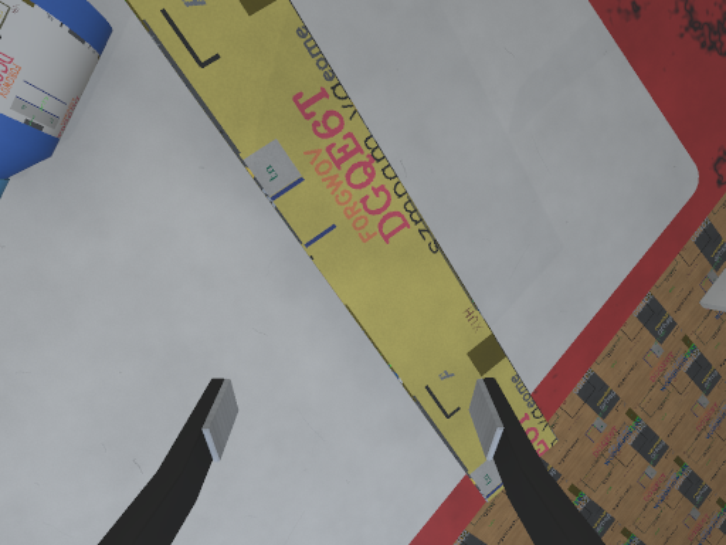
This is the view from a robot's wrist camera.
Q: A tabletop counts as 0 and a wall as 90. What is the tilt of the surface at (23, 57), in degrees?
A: 42°
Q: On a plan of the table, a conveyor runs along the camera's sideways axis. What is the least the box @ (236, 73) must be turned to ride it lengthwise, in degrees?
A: 55°
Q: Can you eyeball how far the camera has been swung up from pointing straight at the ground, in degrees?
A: 14°
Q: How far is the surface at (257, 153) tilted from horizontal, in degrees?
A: 0°
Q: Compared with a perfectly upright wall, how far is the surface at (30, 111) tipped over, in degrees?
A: 27°
